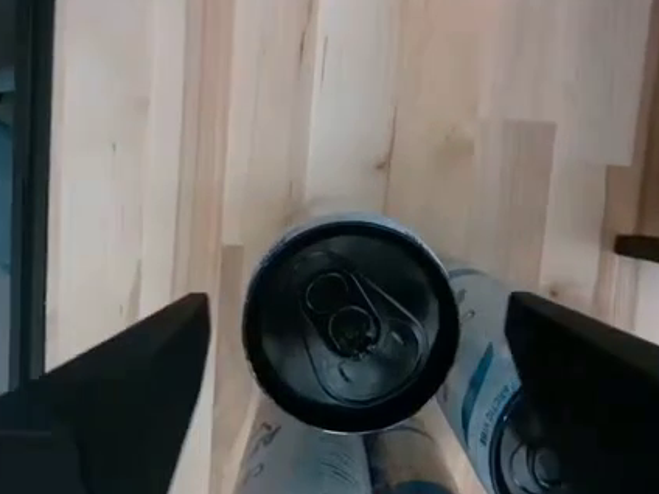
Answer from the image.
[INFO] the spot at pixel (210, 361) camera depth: 28.6 cm
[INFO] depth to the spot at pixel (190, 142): 27.2 cm
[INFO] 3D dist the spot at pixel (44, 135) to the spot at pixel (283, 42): 14.0 cm
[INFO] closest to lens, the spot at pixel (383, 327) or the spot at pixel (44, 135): the spot at pixel (383, 327)
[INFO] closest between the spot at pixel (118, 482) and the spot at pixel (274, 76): the spot at pixel (118, 482)
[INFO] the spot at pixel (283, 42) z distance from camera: 26.6 cm
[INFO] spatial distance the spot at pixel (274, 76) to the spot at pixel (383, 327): 18.4 cm
